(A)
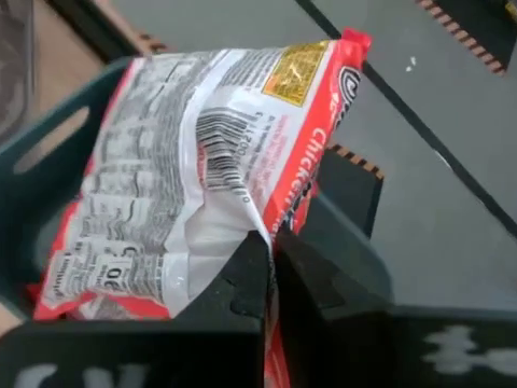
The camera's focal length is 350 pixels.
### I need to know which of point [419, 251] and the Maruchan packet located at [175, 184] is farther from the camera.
Point [419, 251].

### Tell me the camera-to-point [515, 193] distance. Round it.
1.8 m.

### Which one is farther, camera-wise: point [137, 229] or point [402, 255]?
Point [402, 255].

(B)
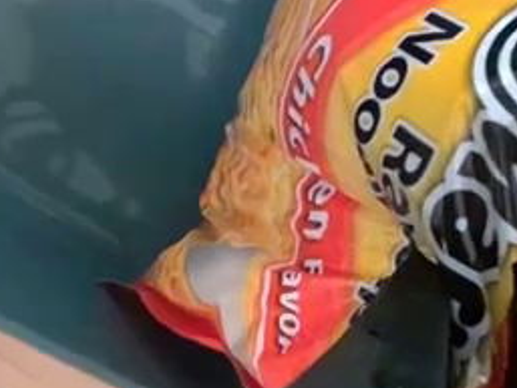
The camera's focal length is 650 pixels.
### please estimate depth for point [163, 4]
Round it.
0.2 m.

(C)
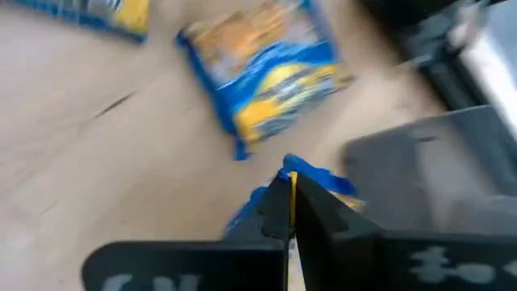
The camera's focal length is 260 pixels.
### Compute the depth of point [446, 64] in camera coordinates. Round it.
0.3 m.

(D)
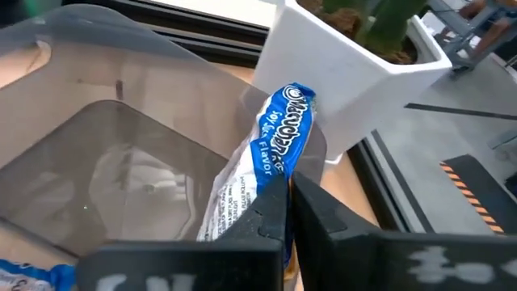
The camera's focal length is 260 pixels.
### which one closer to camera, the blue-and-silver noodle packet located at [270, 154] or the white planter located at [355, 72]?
The blue-and-silver noodle packet.

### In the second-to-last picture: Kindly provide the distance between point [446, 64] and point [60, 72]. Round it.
0.4 m.

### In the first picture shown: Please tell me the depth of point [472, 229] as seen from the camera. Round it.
1.6 m.

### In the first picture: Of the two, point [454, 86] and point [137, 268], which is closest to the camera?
Point [137, 268].

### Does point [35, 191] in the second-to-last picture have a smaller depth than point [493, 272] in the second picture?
No.

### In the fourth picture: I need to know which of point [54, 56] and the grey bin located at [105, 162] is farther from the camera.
Point [54, 56].

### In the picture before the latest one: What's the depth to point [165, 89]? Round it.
0.2 m.

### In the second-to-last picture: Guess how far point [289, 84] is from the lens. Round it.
0.2 m.

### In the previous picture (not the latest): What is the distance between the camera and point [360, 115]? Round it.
0.3 m.

